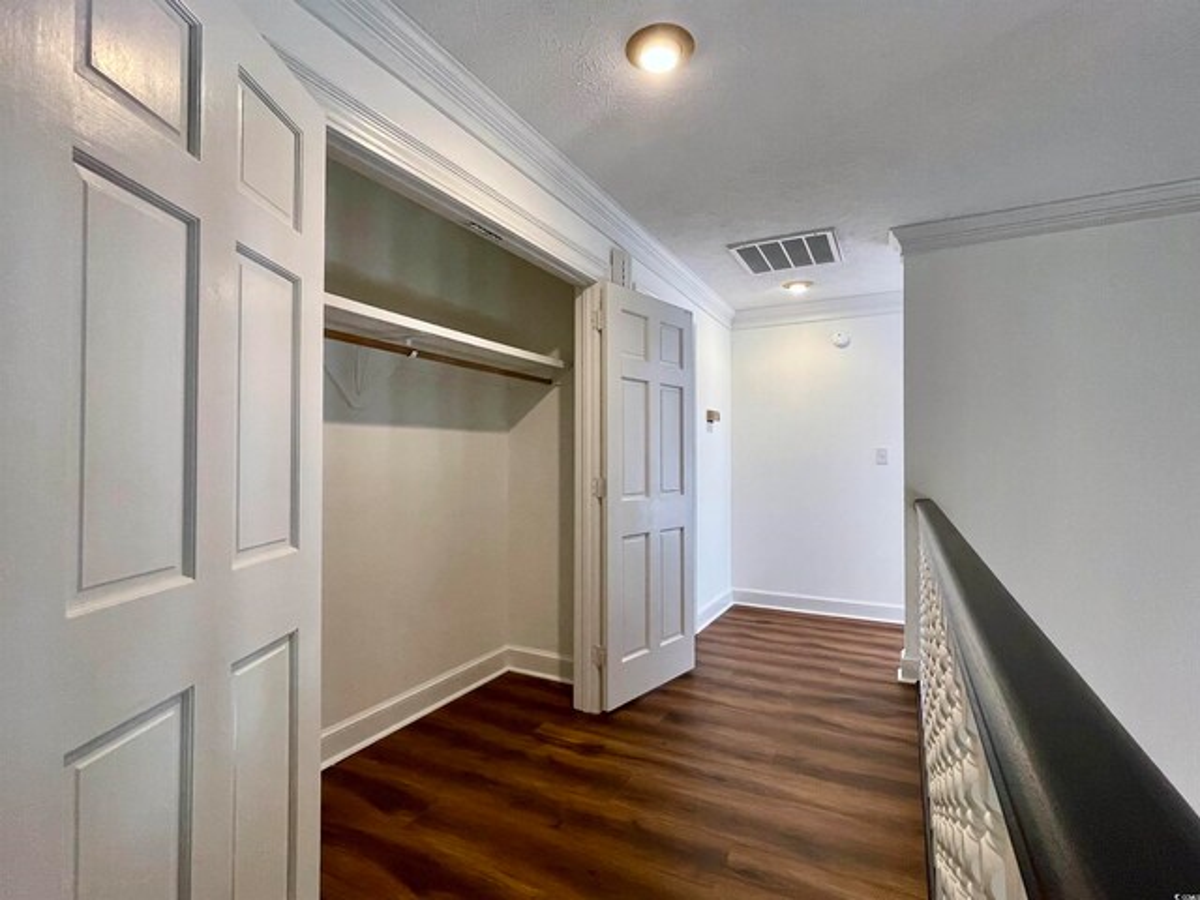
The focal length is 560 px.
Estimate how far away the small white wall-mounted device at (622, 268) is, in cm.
286.3
